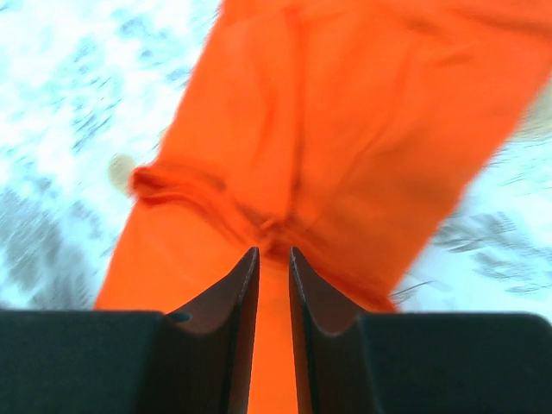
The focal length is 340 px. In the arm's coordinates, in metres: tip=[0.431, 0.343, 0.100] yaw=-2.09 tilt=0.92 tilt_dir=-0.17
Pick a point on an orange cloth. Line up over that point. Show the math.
Orange cloth: pixel (334, 127)
Spot straight below the gripper: (321, 237)
Error right in the image ≈ 0.009 m
Error up in the image ≈ 0.069 m
Image right, in the arm's axes = (cos(yaw), sin(yaw)) = (cos(-2.09), sin(-2.09)) = (-0.496, -0.868)
Image up, in the arm's axes = (-sin(yaw), cos(yaw)) = (0.868, -0.496)
Move = error right · image right + error up · image up = 0.009 · (-0.496, -0.868) + 0.069 · (0.868, -0.496) = (0.055, -0.042) m
Target = tip + move = (0.431, 0.343) + (0.055, -0.042) = (0.486, 0.301) m
Distance to move = √(0.055² + (-0.042)²) = 0.069 m
Lined up before moving (within 0.02 m)? 0.069 ≥ 0.02, so no
